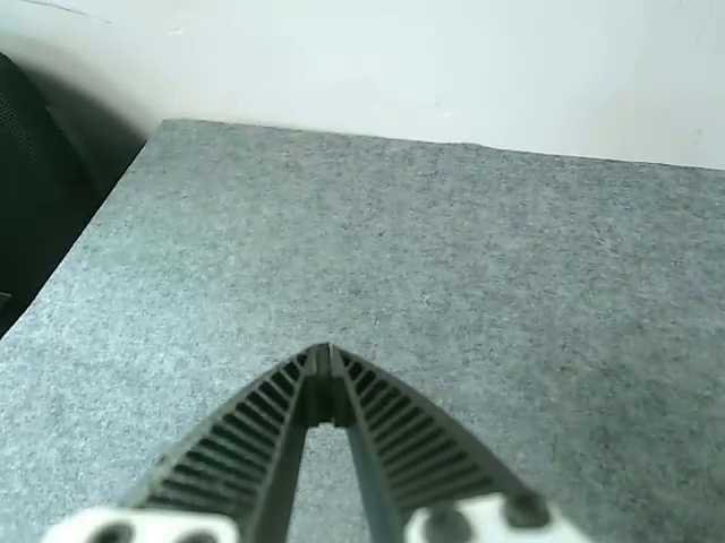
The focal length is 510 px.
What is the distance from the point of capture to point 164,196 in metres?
0.555

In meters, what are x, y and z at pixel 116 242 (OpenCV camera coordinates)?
(-0.252, -0.031, 0.529)

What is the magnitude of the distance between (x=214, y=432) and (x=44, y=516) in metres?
0.390

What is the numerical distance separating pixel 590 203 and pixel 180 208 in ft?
1.330

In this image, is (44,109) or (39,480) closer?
(39,480)

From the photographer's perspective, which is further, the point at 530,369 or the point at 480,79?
the point at 480,79

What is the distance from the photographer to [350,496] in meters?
0.361

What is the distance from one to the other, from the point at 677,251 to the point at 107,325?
503 mm

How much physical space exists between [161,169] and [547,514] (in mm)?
585

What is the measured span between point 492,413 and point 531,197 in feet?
0.692

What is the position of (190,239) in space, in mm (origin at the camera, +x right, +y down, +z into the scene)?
(-171, -34, 515)

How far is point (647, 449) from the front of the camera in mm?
347

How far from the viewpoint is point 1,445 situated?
424mm

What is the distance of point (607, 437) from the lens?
35.5 centimetres

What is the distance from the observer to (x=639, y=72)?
0.413 metres

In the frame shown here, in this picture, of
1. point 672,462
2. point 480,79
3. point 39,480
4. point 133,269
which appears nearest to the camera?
point 672,462

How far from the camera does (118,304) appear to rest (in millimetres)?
484

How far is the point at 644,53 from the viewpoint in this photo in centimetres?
40.0

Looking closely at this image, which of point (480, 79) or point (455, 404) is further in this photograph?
point (480, 79)

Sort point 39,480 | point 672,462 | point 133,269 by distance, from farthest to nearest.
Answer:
point 133,269 > point 39,480 > point 672,462

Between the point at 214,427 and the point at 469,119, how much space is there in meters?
0.462

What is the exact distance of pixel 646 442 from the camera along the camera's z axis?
350mm

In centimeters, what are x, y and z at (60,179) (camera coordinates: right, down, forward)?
(-31.4, -9.8, 53.7)
